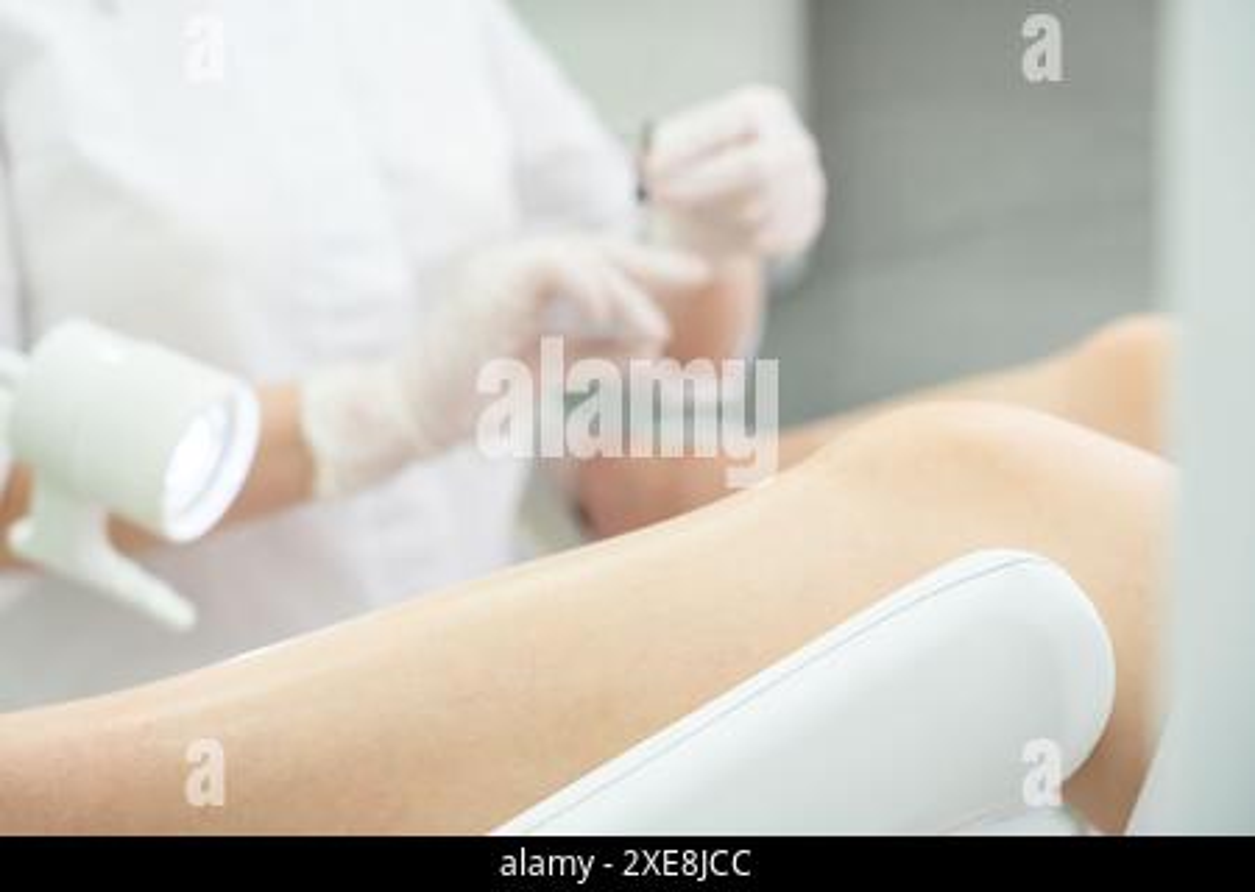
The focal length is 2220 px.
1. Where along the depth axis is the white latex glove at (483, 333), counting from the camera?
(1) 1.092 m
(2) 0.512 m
1
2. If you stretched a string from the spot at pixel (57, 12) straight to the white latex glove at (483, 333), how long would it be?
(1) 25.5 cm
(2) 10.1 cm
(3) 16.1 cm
1
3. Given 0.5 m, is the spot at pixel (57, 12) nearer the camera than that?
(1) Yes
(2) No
2
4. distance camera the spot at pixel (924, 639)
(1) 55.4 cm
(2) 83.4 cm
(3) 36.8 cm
2
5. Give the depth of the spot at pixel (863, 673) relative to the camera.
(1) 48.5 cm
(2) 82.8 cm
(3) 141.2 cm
2
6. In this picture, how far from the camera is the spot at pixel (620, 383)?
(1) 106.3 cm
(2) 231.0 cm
1
